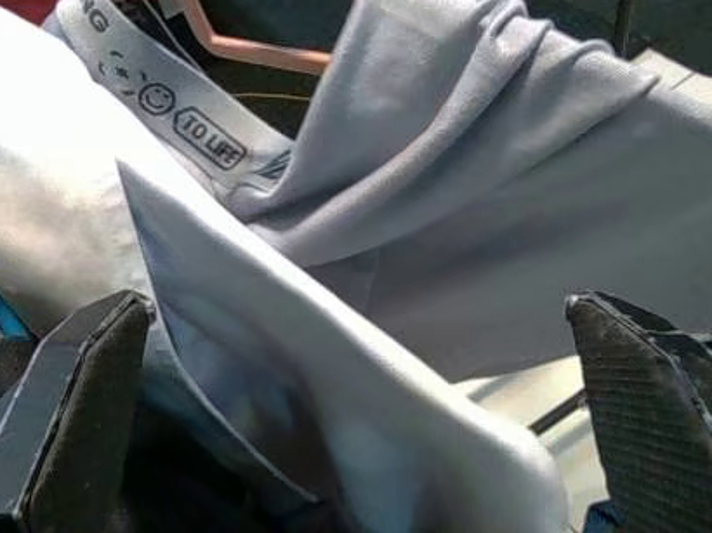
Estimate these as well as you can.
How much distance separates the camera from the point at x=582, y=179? 9 in.
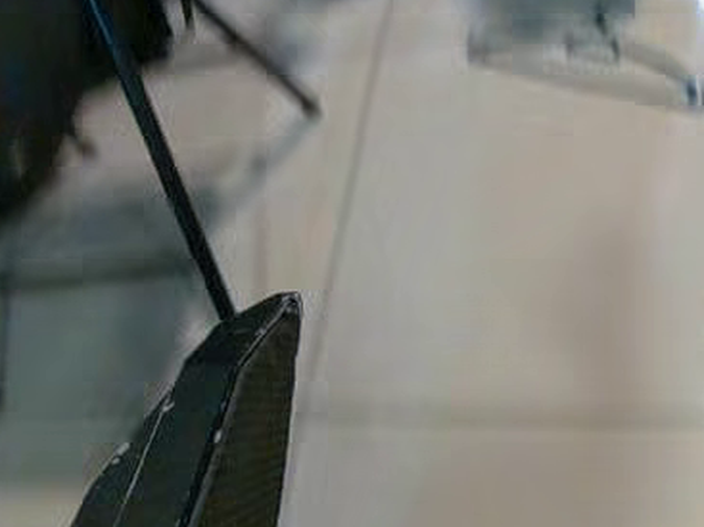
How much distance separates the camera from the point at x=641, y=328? 32 in.
